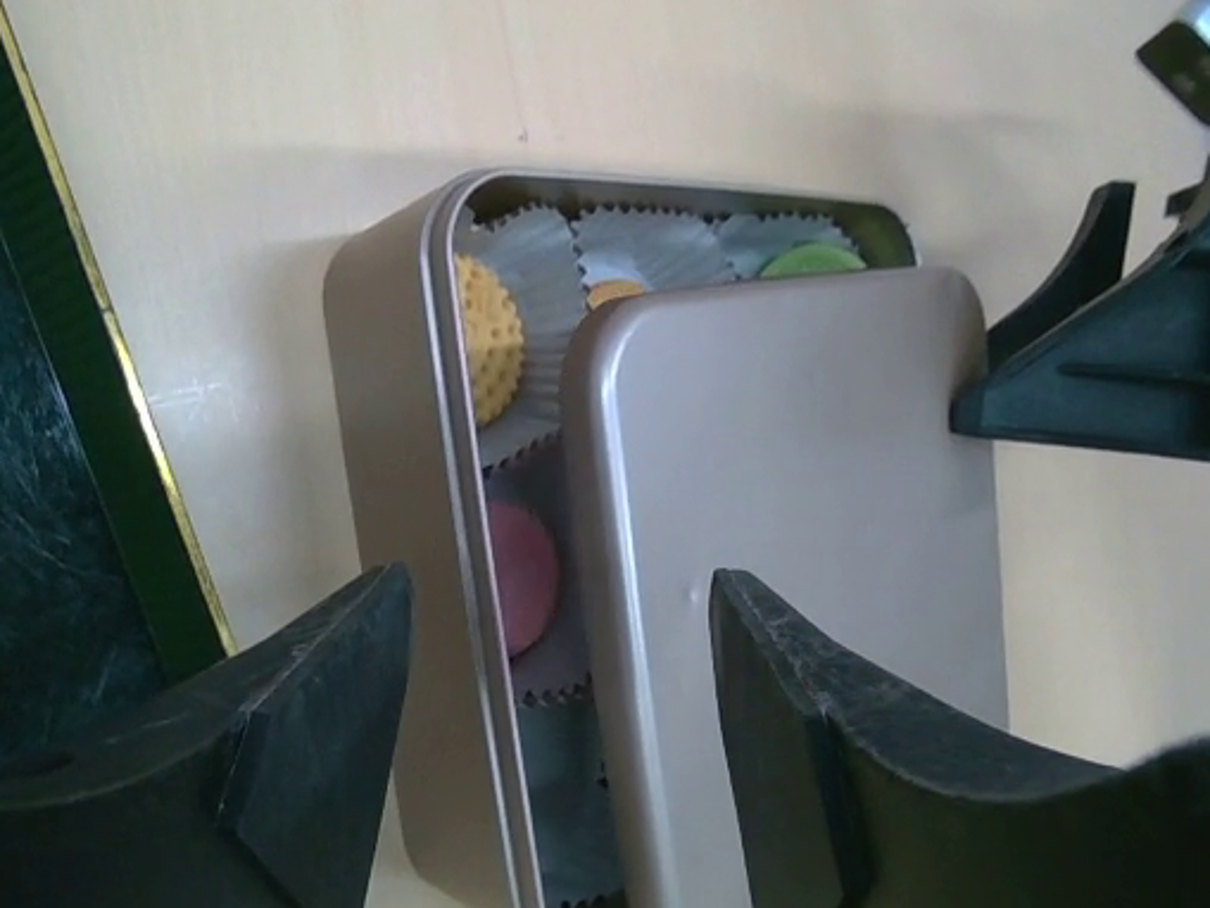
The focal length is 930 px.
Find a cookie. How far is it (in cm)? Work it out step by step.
Pixel: (519, 574)
Edge pixels: (520, 504), (537, 640)
Span in the image = √((537 − 520)² + (640 − 504)²) = 137 px
Real span ≈ 3.5 cm
Distance from the camera = focal length × real span ÷ span in the image = 930 × 3.5 ÷ 137 = 23.8 cm
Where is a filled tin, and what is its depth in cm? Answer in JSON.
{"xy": [438, 709], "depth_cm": 22.1}
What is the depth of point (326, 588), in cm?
23.3
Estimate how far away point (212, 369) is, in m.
0.22
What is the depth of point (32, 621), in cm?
19.0
